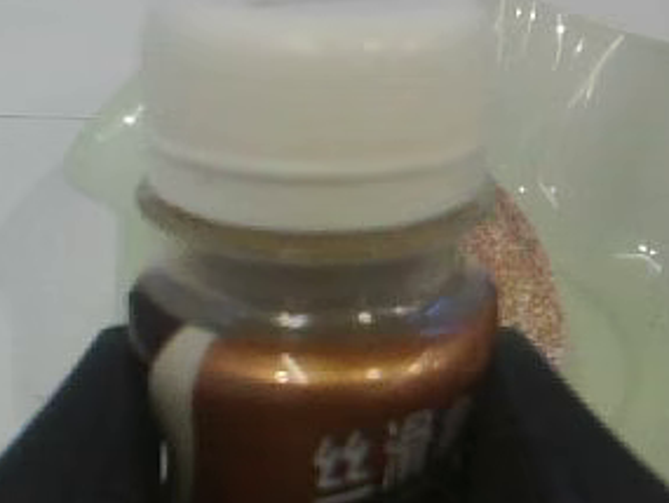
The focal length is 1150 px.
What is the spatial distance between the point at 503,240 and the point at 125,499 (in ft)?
0.607

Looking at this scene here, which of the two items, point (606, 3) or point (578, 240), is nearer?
point (578, 240)

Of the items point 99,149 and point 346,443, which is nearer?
point 346,443

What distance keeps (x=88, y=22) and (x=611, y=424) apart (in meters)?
0.255

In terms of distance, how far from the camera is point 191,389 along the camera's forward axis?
0.313 ft

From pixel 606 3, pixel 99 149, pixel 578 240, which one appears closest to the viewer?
pixel 99 149

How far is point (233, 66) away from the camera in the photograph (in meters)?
0.087

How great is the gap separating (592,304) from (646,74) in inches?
2.99

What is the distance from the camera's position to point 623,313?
1.127 feet

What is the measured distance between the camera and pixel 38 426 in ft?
0.319

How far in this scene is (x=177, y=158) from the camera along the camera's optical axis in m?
0.092

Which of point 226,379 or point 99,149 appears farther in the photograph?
point 99,149

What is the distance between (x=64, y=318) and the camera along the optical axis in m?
0.317

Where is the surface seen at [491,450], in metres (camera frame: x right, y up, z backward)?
(0.014, -0.017, -0.104)

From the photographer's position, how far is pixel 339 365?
93mm

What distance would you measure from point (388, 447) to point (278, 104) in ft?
0.096

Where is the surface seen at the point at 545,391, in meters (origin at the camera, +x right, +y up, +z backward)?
(0.018, -0.012, -0.103)

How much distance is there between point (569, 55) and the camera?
372mm

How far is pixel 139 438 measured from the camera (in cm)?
10.5

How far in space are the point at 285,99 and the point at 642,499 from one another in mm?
39

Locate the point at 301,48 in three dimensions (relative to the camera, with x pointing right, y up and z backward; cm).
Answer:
(-0.2, 1.5, -8.7)

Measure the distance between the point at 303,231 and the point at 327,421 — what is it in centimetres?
1.5

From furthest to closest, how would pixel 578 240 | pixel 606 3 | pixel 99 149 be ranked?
pixel 606 3 > pixel 578 240 > pixel 99 149
